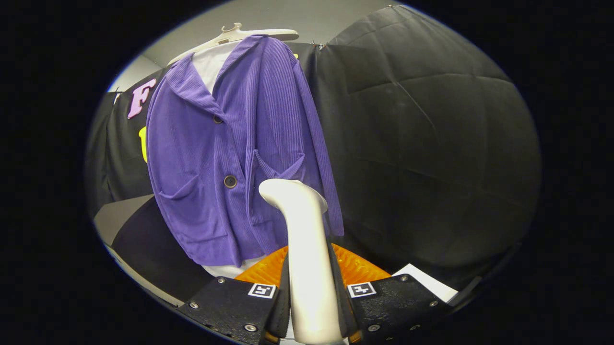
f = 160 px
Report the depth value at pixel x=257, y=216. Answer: The depth is 9.9 in.
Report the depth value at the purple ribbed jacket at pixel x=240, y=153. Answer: The depth is 9.3 in.
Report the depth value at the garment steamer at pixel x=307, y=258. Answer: The depth is 3.9 in.
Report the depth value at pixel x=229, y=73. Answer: The depth is 7.7 in.
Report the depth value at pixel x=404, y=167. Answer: The depth is 19.4 in.
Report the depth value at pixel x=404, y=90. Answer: The depth is 15.1 in.
